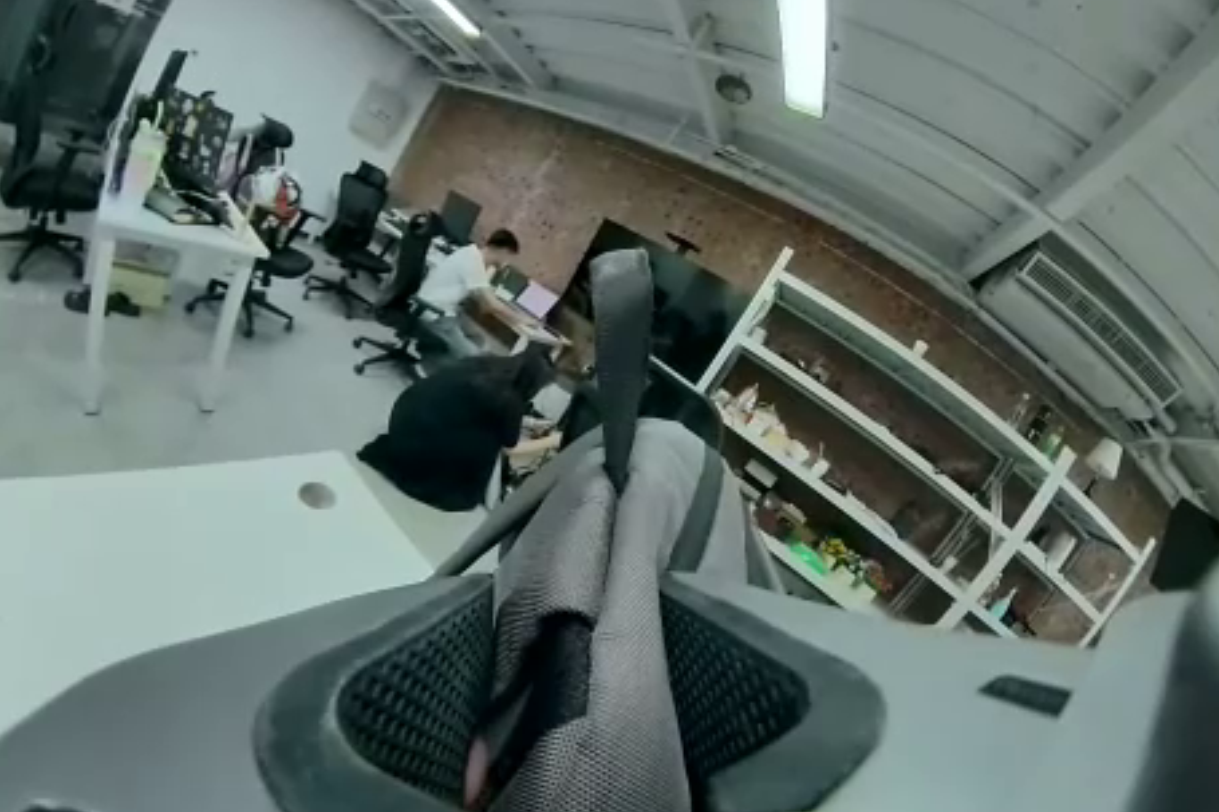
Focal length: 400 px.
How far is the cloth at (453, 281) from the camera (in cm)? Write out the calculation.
Real size ≈ 44.4 cm
Edge pixels: (427, 304), (480, 259)
Size in the image = sqrt((480 - 427)^2 + (304 - 259)^2) = 70 px
Depth = focal length * real size / size in the image = 400 * 44.4 / 70 = 253.7 cm
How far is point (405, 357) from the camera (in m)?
2.751
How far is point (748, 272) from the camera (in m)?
2.805
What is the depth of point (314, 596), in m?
0.413
